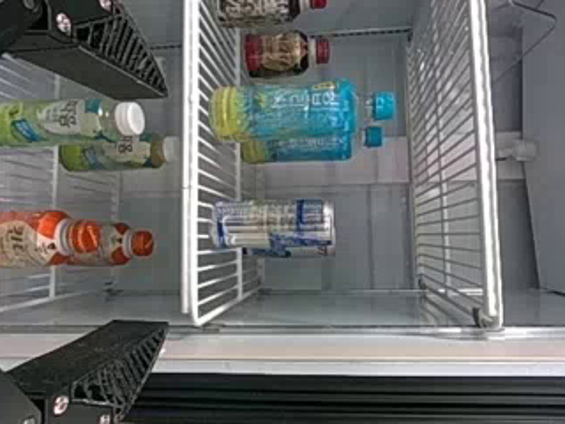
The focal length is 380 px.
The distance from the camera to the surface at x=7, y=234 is 44.9 centimeters.
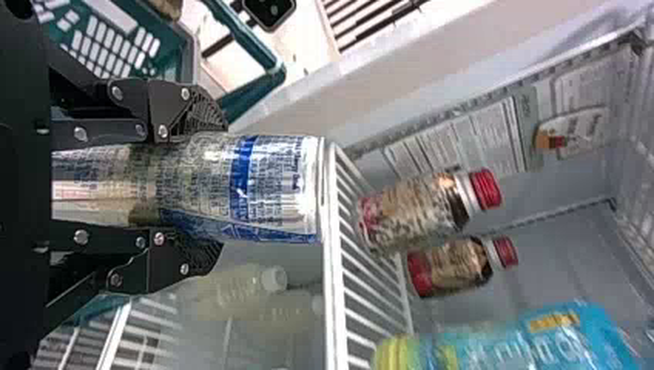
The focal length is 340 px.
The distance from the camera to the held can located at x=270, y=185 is 14.9 centimeters.
